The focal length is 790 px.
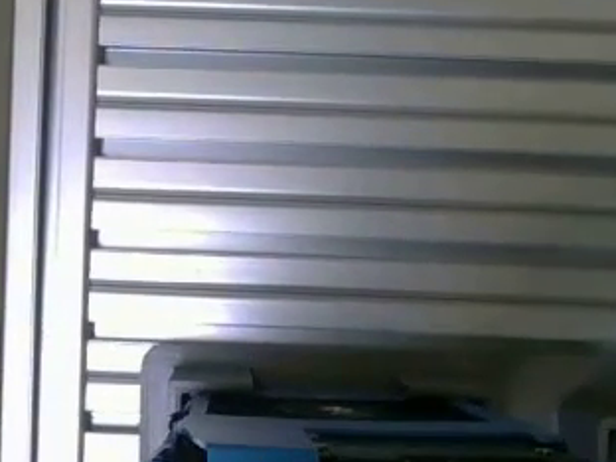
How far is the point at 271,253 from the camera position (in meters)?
0.341

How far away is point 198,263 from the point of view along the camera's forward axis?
338 mm

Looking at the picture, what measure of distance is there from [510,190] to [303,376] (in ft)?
0.397

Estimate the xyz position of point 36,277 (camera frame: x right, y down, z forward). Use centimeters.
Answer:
(-11.9, 2.0, 33.1)

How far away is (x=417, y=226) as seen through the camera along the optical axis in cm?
34.9

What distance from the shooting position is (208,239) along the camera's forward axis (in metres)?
0.340

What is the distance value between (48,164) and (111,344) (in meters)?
0.084

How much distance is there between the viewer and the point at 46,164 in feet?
1.104

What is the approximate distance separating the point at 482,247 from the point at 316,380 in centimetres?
9.2

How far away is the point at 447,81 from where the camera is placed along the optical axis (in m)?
0.355

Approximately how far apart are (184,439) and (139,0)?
0.220 metres

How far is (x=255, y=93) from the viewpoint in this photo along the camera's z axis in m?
0.347

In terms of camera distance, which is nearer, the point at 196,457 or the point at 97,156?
the point at 196,457

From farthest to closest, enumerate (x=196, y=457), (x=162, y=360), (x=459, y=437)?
(x=162, y=360)
(x=459, y=437)
(x=196, y=457)

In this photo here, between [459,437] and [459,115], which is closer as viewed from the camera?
[459,437]

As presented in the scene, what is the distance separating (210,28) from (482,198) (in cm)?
14.0

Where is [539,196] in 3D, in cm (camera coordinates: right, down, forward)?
(10.0, -1.4, 35.7)

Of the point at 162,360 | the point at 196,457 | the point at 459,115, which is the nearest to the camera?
the point at 196,457

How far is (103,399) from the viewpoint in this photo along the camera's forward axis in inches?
13.02

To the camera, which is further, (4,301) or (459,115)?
(459,115)

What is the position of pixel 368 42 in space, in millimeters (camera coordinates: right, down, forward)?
(25, -81, 353)

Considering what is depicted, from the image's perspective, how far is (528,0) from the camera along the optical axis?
1.186ft

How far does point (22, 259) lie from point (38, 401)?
2.48 inches
